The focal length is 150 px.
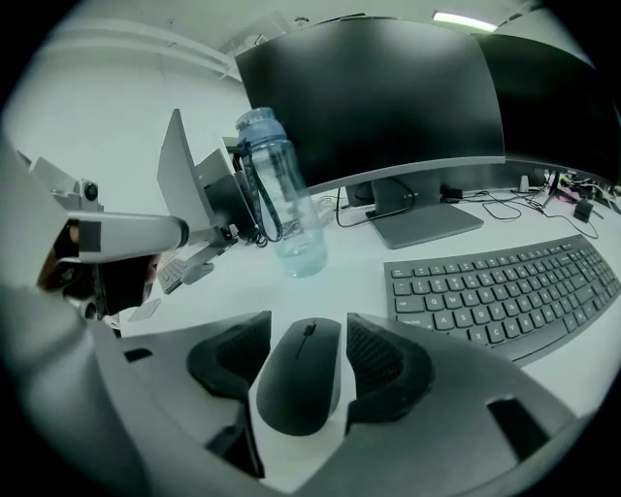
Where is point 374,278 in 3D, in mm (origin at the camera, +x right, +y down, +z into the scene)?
(89, 48, 191)

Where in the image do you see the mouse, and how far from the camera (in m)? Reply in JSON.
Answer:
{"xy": [300, 380], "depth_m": 0.099}

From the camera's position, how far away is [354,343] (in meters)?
0.082

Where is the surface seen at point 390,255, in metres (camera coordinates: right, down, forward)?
(0.130, 0.020, 0.217)

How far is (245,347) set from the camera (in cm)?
6.1

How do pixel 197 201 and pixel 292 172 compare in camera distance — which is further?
pixel 197 201

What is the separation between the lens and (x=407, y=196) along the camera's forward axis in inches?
11.37

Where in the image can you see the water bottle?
(285, 198)

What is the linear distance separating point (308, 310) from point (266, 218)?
0.127 m

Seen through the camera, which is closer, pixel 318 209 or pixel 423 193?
pixel 423 193

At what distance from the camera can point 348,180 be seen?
9.64 inches

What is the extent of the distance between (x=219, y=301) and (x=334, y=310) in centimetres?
21.8

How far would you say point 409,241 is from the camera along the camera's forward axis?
0.222 m

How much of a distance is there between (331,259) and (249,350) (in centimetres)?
21.0

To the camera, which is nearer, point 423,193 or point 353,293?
point 353,293

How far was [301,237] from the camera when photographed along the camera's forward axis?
0.671ft

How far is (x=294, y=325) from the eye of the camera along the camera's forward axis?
15.0 cm

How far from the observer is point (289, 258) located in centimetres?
22.1

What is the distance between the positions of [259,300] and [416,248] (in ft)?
0.886

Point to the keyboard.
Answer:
[506, 286]
